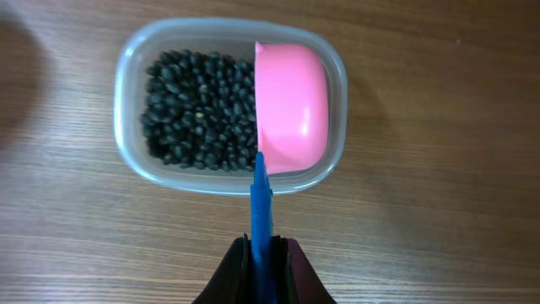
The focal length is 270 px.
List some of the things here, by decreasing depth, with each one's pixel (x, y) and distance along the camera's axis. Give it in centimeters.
black bean: [211, 136]; 21.6 cm
black bean: [211, 158]; 21.2 cm
black bean: [188, 120]; 21.1 cm
black bean: [174, 88]; 20.2 cm
black bean: [167, 73]; 19.9 cm
clear plastic container: [236, 38]; 19.7 cm
black bean: [165, 57]; 19.6 cm
black bean: [154, 71]; 19.6 cm

